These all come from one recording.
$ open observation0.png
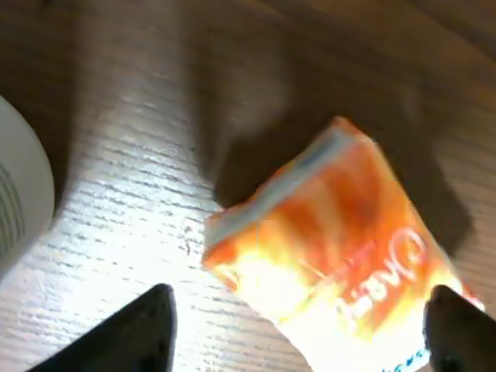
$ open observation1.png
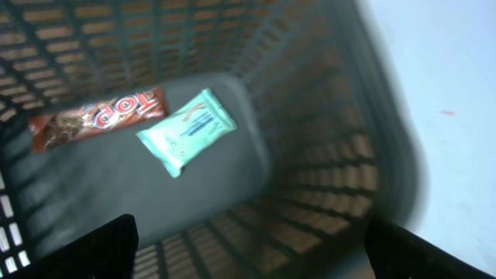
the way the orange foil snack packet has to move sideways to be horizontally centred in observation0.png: left.
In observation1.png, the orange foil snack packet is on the left.
